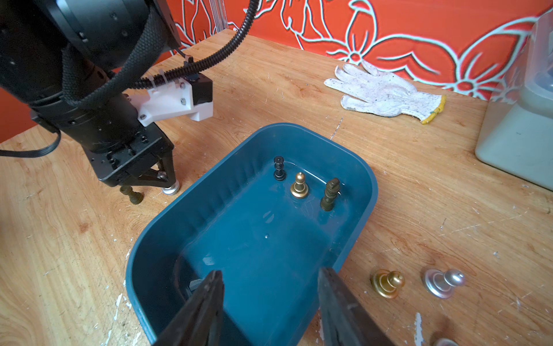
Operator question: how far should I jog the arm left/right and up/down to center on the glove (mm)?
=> right: 226 and up: 37
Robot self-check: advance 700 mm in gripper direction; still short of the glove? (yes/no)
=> No
